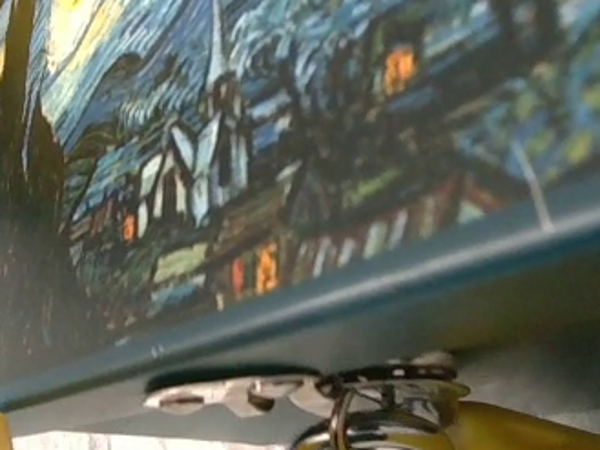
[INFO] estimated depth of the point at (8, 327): 3.7 inches.
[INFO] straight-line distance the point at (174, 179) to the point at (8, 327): 1.7 inches.
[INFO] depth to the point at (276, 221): 2.1 inches.
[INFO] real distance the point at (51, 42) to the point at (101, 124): 1.3 inches.
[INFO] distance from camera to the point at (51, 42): 4.3 inches.
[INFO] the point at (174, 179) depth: 2.6 inches.
